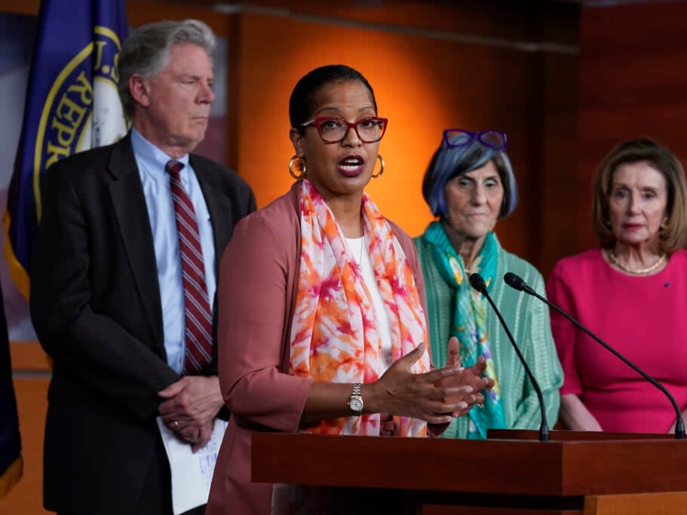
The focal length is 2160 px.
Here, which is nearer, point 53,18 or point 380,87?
point 53,18

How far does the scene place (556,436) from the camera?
4206mm

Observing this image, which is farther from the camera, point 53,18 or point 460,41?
point 460,41

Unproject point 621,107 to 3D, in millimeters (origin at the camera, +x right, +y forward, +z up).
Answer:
(1405, 10922, 760)

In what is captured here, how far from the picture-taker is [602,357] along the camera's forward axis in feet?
22.8

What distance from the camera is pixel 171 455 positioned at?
6.04 metres

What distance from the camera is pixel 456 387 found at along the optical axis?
3.72 metres

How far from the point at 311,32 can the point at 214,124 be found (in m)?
0.93

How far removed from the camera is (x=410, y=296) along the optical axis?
14.7ft

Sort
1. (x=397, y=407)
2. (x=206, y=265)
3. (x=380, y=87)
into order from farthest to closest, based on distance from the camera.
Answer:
(x=380, y=87) > (x=206, y=265) > (x=397, y=407)

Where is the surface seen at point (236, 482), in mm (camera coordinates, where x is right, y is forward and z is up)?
(-205, 4133, -432)

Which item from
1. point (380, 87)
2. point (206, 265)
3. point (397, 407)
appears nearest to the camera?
point (397, 407)

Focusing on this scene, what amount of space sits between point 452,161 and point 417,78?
18.6 ft

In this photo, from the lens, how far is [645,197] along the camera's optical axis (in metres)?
7.15

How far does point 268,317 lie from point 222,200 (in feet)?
8.41

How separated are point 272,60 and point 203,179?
459 cm

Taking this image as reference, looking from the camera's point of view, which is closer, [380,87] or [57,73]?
[57,73]

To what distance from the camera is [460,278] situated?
666 cm

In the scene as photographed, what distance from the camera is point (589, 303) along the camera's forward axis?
7.17 m

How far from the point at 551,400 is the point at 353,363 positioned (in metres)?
2.60

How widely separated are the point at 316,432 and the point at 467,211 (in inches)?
110

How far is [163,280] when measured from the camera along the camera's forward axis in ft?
20.3

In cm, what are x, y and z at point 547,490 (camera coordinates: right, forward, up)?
(31, 324, -35)
